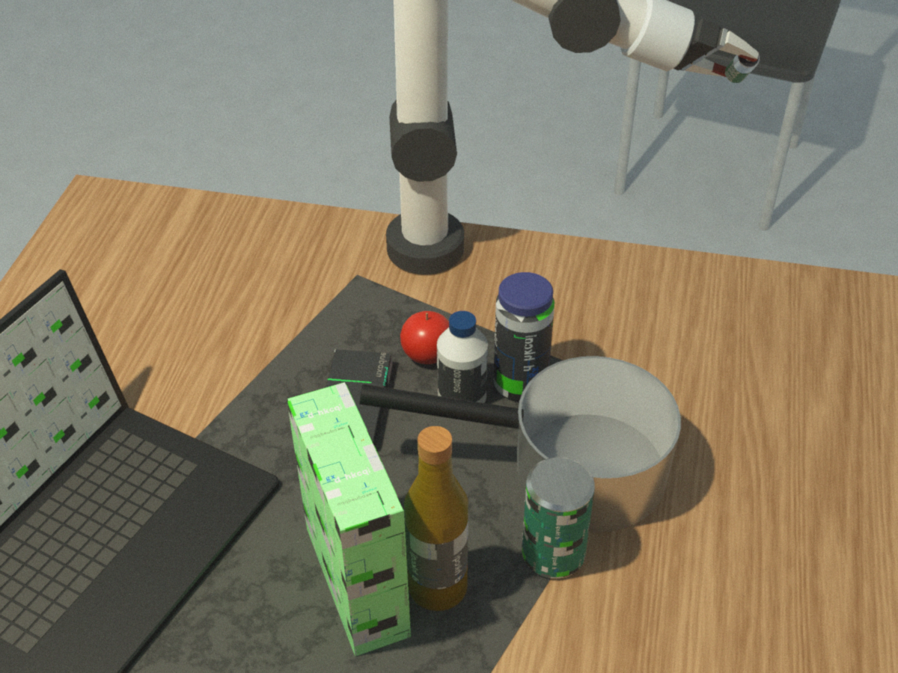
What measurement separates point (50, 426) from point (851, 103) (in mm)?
2722

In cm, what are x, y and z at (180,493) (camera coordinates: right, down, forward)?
(-28.9, 16.9, 124.4)

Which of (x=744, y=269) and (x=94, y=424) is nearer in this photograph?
(x=94, y=424)

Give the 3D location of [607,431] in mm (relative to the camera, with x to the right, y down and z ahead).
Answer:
(180, 108, 1313)

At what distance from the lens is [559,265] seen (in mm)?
1522

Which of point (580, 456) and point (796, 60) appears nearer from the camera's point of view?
point (580, 456)

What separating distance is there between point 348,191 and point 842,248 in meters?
1.264

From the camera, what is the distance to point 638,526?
1.226m

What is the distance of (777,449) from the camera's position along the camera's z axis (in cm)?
130.0

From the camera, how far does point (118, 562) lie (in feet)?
3.875

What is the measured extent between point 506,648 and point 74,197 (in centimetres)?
92.2

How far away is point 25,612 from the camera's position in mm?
1139

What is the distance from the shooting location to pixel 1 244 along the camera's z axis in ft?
9.475

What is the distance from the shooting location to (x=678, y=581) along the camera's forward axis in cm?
117.7

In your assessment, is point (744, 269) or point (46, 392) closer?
point (46, 392)

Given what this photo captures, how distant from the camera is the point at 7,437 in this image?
3.897ft

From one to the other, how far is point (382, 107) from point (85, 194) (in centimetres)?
176.4
